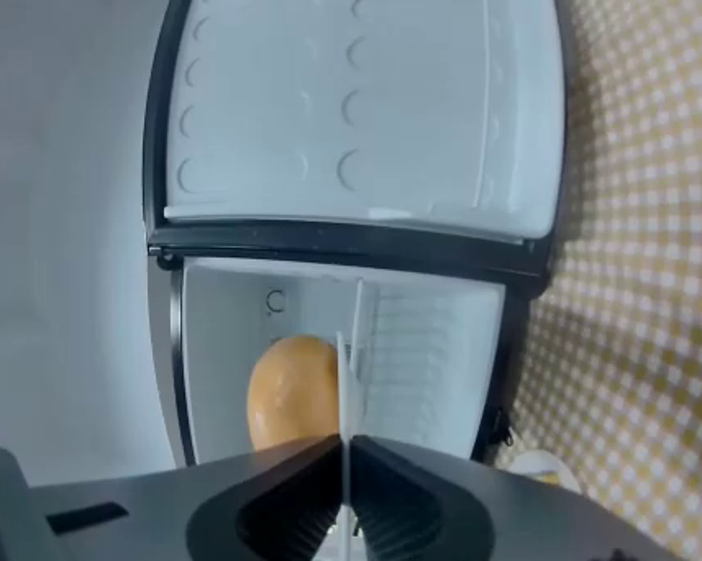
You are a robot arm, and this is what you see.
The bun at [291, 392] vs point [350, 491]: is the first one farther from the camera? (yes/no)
Yes.
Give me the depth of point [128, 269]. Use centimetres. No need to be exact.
113 centimetres.
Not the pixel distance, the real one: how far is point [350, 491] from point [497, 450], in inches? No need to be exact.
12 inches.
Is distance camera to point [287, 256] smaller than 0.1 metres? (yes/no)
No.
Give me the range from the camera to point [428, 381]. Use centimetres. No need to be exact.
48 centimetres.
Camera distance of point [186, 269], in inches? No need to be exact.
12 inches.
